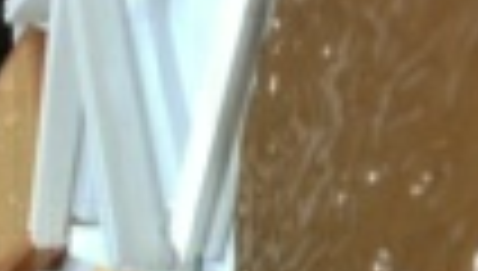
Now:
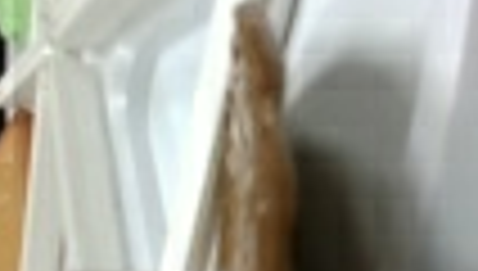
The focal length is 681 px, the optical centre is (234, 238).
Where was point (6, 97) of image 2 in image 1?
[15, 11]
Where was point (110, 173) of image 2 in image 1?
[131, 61]
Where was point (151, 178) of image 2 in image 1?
[172, 64]
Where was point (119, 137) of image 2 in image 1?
[139, 25]
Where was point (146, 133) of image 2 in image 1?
[167, 20]
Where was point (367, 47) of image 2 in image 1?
out of view
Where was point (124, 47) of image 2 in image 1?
out of view
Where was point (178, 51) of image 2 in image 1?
out of view
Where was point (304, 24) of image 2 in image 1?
out of view
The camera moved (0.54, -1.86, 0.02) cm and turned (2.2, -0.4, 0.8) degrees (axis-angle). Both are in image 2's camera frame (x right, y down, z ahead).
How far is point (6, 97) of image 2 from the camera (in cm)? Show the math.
Match in image 1: (15, 11)
Lens distortion: small
Without the rotation = (15, 11) rotated by (-2.2, 0.4, -0.8) degrees = (20, 43)
Shift in y = 43 - 97 = -54 px
Pixels from centre = 43 - 238 = -195 px
Depth = (focal length · move down - pixels from centre · move ahead) / shift = (681 · (-1.86) - (-195) · 0.02) / (-54) = (-1266.66 - (-3.9)) / (-54) = -1262.76 / (-54) = 23.4 cm
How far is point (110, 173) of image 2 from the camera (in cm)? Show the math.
Match in image 1: (131, 61)
Lens distortion: small
Without the rotation = (131, 61) rotated by (-2.2, 0.4, -0.8) degrees = (135, 90)
Shift in y = 90 - 173 = -83 px
Pixels from centre = 90 - 238 = -148 px
Depth = (focal length · move down - pixels from centre · move ahead) / shift = (681 · (-1.86) - (-148) · 0.02) / (-83) = (-1266.66 - (-2.96)) / (-83) = -1263.7 / (-83) = 15.2 cm
